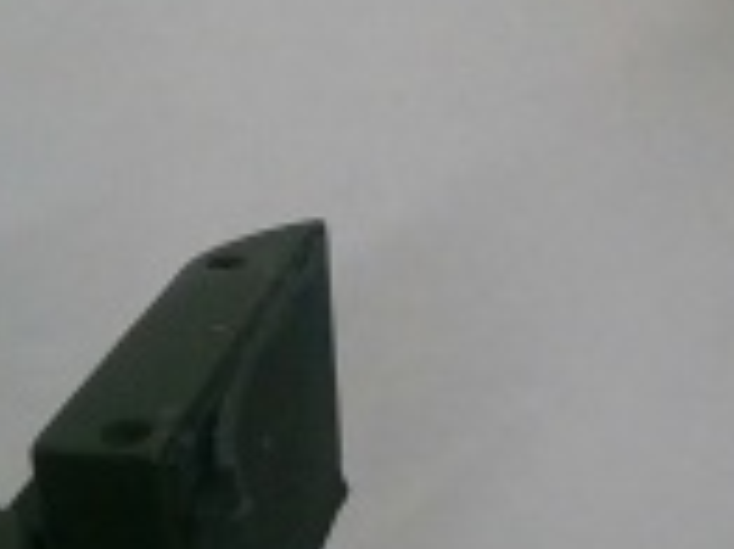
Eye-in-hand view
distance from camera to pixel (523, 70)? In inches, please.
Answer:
Depth: 8 in.
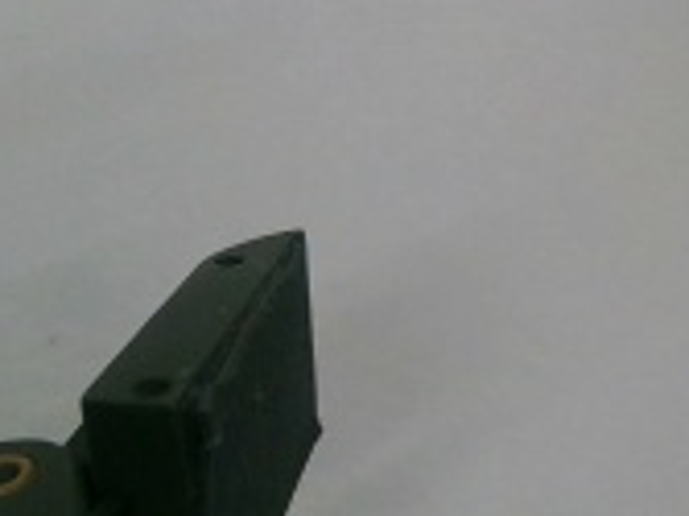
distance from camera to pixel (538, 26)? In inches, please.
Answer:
Depth: 9 in.
